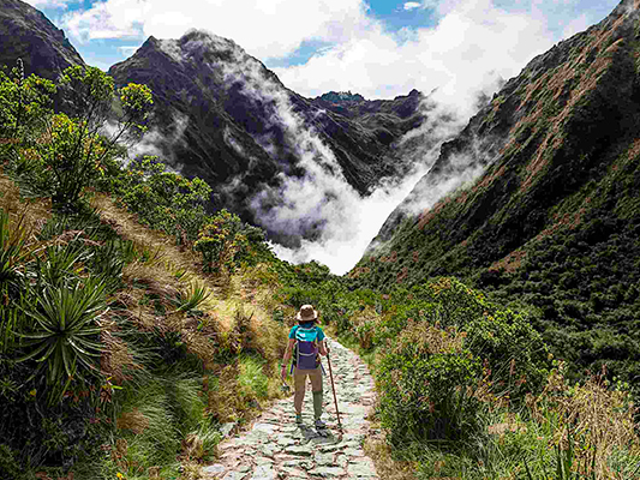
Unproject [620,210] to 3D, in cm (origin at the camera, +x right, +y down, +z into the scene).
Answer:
(5844, -571, 7300)

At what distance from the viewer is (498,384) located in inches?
222

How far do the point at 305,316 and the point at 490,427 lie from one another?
2.98 meters

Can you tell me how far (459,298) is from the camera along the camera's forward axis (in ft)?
29.3

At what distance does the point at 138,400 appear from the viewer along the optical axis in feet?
14.2

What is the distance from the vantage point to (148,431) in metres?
4.06

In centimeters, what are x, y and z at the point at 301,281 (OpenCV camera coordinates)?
(-152, 340, 2979)

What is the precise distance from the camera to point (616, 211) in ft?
242

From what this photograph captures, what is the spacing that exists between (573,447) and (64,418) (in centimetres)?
439

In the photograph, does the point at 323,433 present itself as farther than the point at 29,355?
Yes

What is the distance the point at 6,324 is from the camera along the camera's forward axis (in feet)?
9.88

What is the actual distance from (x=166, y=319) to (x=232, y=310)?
2.70m

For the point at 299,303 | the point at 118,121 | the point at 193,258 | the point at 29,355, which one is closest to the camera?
the point at 29,355

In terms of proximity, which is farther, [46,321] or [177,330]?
[177,330]

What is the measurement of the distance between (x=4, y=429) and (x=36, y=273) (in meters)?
1.38

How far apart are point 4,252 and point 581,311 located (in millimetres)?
80186

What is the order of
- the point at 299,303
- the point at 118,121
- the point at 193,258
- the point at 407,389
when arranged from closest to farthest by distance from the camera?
1. the point at 407,389
2. the point at 118,121
3. the point at 193,258
4. the point at 299,303

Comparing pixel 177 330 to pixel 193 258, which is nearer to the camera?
pixel 177 330

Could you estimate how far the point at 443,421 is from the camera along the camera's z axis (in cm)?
451

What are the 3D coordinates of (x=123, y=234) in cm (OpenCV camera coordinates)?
(-392, -10, 713)

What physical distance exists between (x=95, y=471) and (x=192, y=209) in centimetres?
1021

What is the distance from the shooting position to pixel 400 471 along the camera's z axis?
4113 mm

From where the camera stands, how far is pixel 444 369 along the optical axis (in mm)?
4503
